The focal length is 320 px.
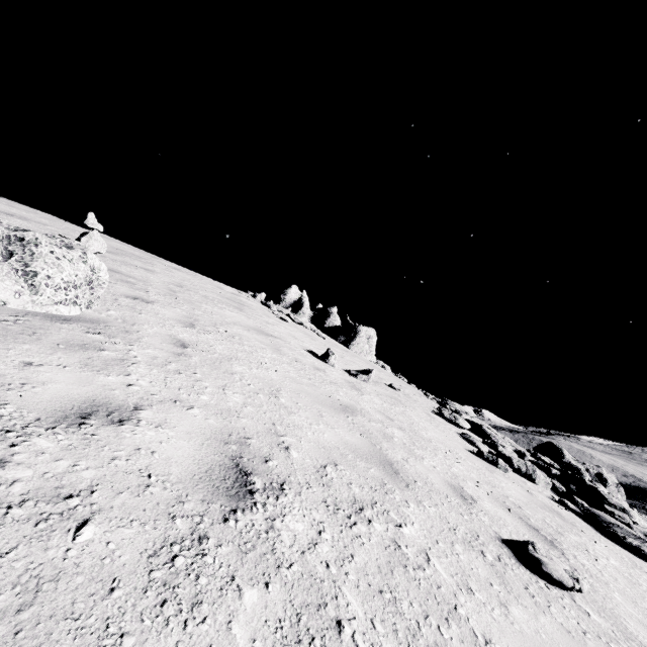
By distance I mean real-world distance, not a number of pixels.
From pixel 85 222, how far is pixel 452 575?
15433mm

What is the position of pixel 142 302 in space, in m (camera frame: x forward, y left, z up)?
(5.86, 3.29, 0.38)

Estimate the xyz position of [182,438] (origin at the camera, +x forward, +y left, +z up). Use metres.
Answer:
(2.40, 1.04, -0.85)

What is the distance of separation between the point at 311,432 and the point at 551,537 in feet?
11.5

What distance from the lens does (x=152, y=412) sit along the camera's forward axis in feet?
8.39

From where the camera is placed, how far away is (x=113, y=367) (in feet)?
9.95

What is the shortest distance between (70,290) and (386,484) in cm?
408

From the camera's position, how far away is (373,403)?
712cm

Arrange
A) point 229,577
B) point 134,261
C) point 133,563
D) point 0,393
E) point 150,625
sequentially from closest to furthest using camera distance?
1. point 150,625
2. point 133,563
3. point 229,577
4. point 0,393
5. point 134,261

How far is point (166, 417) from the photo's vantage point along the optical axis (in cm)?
259

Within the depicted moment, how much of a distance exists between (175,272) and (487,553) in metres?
12.4

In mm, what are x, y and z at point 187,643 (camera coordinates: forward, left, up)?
(1141, 479, -1128)

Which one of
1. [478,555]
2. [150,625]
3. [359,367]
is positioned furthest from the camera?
[359,367]

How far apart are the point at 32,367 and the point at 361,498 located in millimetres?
2769

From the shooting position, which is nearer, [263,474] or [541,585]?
[263,474]

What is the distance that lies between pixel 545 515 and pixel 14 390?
688 cm

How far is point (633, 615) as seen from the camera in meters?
3.08

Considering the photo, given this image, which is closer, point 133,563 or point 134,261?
point 133,563

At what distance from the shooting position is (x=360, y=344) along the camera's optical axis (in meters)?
25.6

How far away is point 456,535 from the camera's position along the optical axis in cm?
291

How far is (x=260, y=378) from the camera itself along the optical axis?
15.6 ft

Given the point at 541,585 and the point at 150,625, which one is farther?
the point at 541,585

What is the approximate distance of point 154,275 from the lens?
30.9 ft
